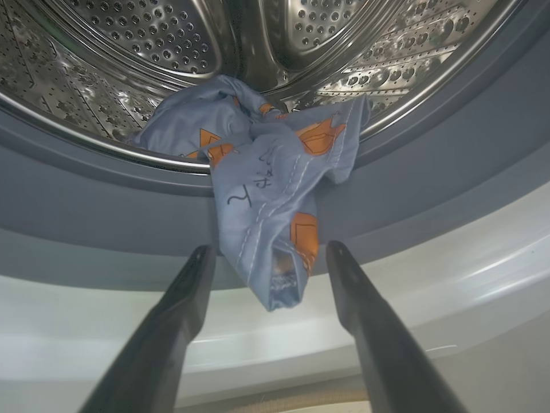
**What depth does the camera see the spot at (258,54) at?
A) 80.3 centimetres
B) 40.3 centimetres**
B

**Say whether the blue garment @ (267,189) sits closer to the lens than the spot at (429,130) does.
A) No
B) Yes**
B

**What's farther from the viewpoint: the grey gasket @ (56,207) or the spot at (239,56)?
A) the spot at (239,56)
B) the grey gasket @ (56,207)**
A

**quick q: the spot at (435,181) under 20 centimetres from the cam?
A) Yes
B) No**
A

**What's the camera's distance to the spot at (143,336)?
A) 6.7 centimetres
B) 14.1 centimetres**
A

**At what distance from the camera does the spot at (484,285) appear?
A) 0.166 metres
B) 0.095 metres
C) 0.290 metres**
A

